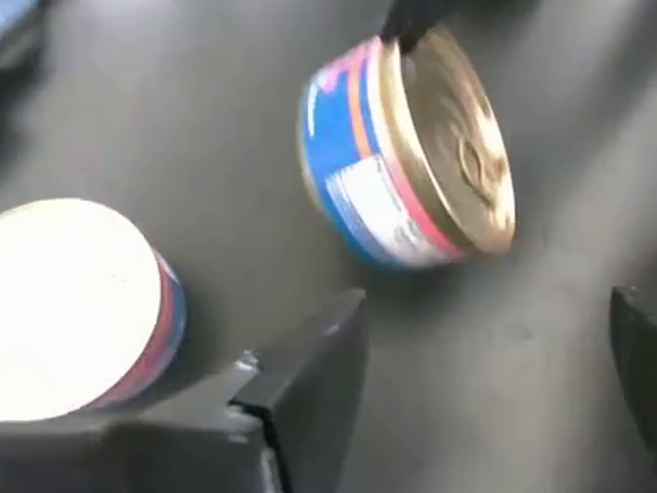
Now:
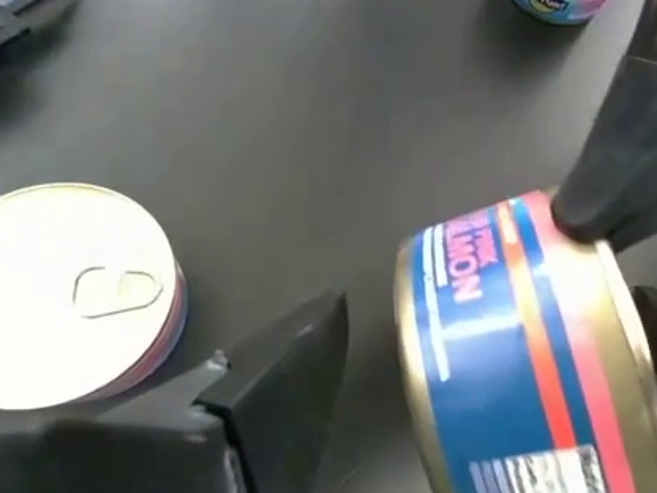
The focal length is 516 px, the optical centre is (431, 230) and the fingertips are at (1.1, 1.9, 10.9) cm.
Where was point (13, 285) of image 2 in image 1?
[11, 302]
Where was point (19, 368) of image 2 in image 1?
[27, 379]
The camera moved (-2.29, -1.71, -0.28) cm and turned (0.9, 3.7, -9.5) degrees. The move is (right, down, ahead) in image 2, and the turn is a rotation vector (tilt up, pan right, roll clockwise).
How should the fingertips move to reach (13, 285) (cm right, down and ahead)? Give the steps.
Same point in image 1: (11, 302)
Lens distortion: small
With the camera's turn undone = (11, 302) rotated by (-0.9, -3.7, 9.5) degrees = (-55, 237)
Disparity in x = -55 − 13 = -68 px
Pixels from centre = -55 − 431 = -486 px
Depth = (focal length × move right − pixels from centre × move ahead) ÷ disparity = (516 × (-2.29) − (-486) × (-0.28)) ÷ (-68) = (-1181.64 − 136.08) ÷ (-68) = -1317.72 ÷ (-68) = 19.4 cm
Right of the camera ≈ -15.9 cm
Down from the camera ≈ 2.1 cm
Offset = (right, down, depth) − fingertips = (-15.9, 2.1, 19.4) − (1.1, 1.9, 10.9) = (-17.0, 0.2, 8.5) cm
Between the fingers? no
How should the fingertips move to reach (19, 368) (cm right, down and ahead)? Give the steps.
Same point in image 1: (27, 379)
Lens distortion: small
With the camera's turn undone = (27, 379) rotated by (-0.9, -3.7, 9.5) degrees = (-53, 321)
Disparity in x = -53 − 19 = -72 px
Pixels from centre = -53 − 431 = -484 px
Depth = (focal length × move right − pixels from centre × move ahead) ÷ disparity = (516 × (-2.29) − (-484) × (-0.28)) ÷ (-72) = (-1181.64 − 135.52) ÷ (-72) = -1317.16 ÷ (-72) = 18.3 cm
Right of the camera ≈ -14.8 cm
Down from the camera ≈ 5.0 cm
Offset = (right, down, depth) − fingertips = (-14.8, 5.0, 18.3) − (1.1, 1.9, 10.9) = (-15.9, 3.1, 7.4) cm
Between the fingers? no
